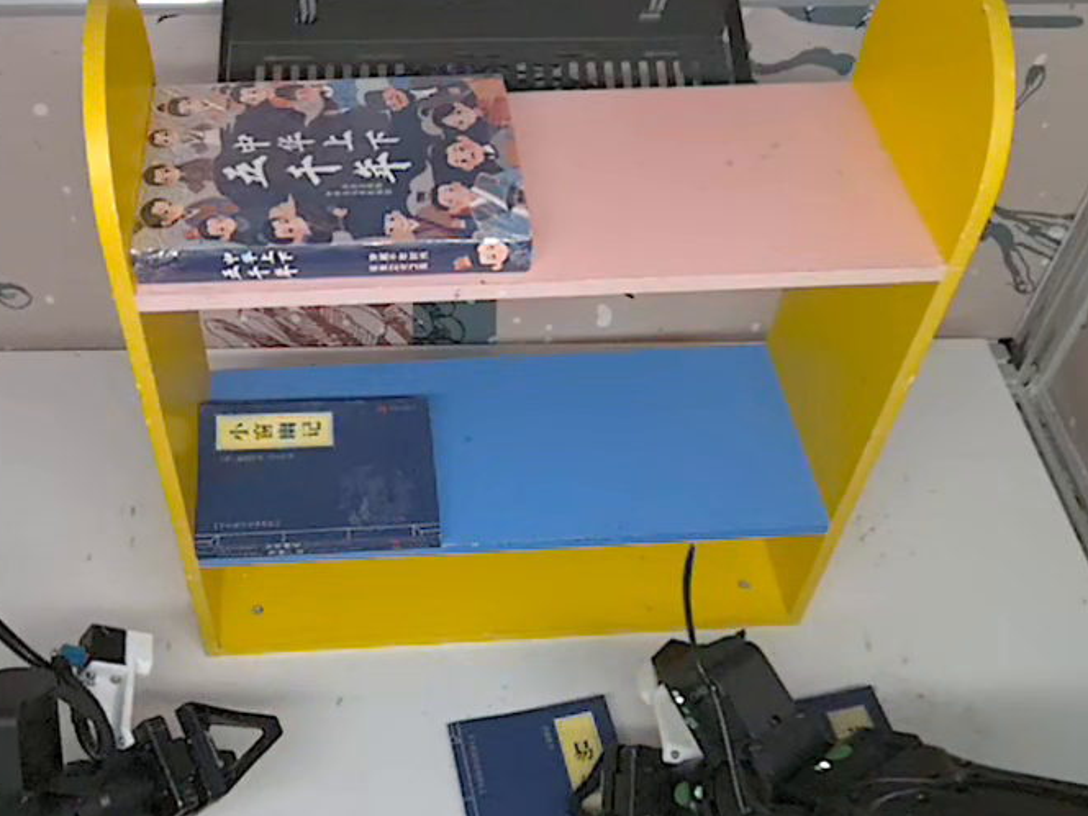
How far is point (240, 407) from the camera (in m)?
0.956
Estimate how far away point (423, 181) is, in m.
0.729
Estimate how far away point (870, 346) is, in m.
0.770
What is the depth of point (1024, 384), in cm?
126.6
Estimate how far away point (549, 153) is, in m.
0.793
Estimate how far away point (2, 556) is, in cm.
108.5
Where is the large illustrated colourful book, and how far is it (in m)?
(248, 177), 0.731 m
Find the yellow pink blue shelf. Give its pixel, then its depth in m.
(585, 492), 0.923 m
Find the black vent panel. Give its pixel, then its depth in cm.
(695, 35), 92.9 cm
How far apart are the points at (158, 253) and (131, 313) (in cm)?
4.5
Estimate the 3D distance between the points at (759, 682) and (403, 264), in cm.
33.1
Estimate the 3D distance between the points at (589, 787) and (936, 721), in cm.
32.3
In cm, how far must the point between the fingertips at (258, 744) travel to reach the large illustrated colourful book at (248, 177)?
40.3
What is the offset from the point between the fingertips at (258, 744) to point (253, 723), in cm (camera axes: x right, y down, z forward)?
0.1, -2.4, -3.8
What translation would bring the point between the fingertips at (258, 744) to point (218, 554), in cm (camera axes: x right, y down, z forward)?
-3.3, -13.6, 2.7
